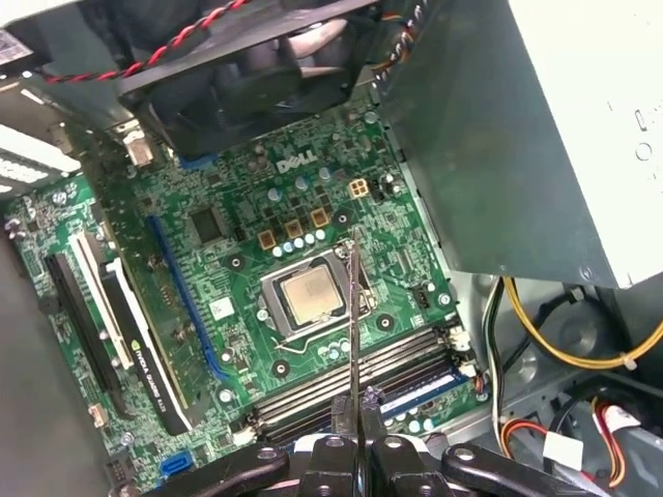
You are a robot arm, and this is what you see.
What's the as-the-crow-flies distance from the processor at <312, 296> to the spot at pixel <523, 129>? Round it. 0.16 metres.
Is the processor at <312, 296> further back in the scene than the spot at pixel <66, 144>? Yes.
what is distance between the spot at pixel <66, 144> and the spot at pixel <182, 138>
Round it. 0.06 metres.
Roughly how far is the spot at pixel <510, 375> from the spot at pixel <614, 163> in the actual scene? Round it. 0.20 metres.
I'm trying to figure out if the spot at pixel <510, 375> or the spot at pixel <523, 129> is closer to the camera. Which? The spot at pixel <523, 129>.
I want to know how far the spot at pixel <410, 156> is from the camera. Round it. 0.27 metres.
In this picture, how far from the camera is the spot at pixel <614, 163>? Round it. 0.14 metres.
How much distance lies between the spot at pixel <115, 222> and the spot at pixel <410, 156>, point to point? Round it. 0.18 metres.
